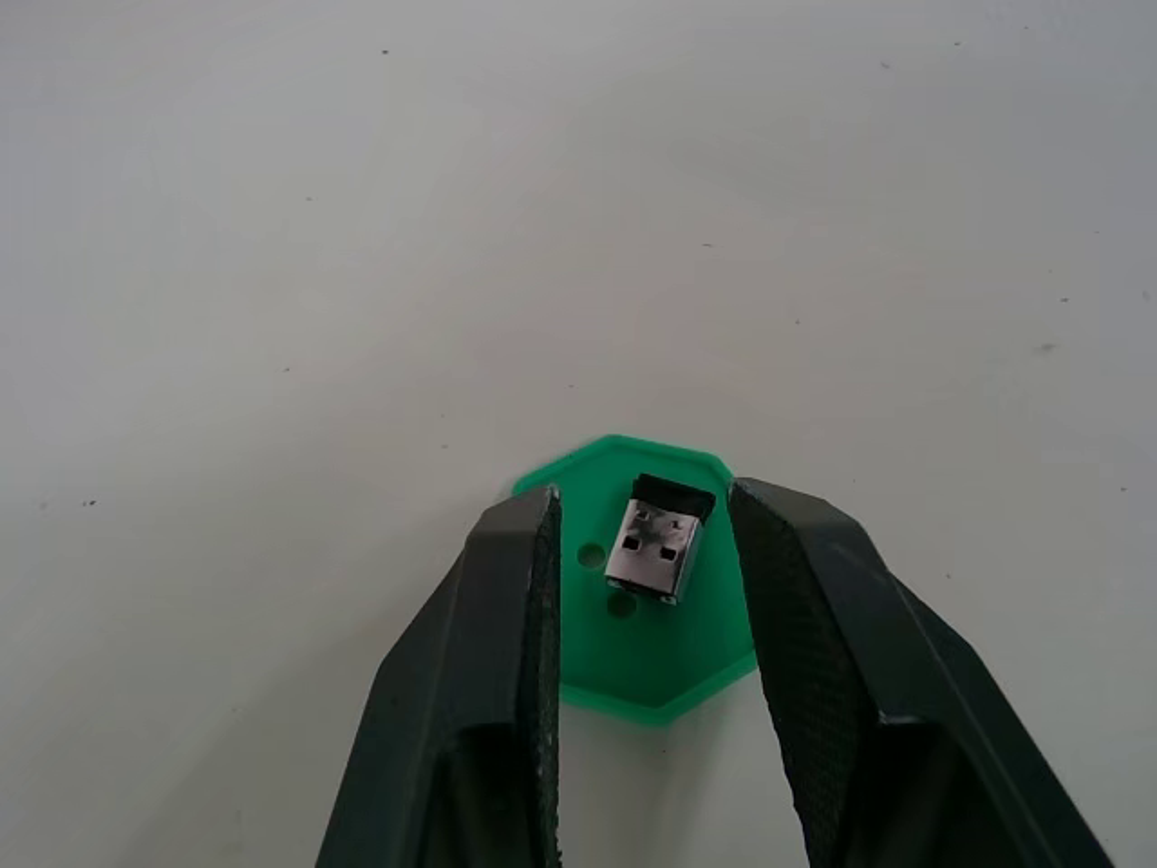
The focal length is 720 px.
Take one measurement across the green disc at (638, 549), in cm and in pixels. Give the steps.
Real span ≈ 5.0 cm
Edge pixels: (612, 437), (677, 715)
Span in pixels = sqrt((677 - 612)^2 + (715 - 437)^2) = 285 px
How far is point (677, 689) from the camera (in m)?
0.108
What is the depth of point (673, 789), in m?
0.104
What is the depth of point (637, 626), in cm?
11.3
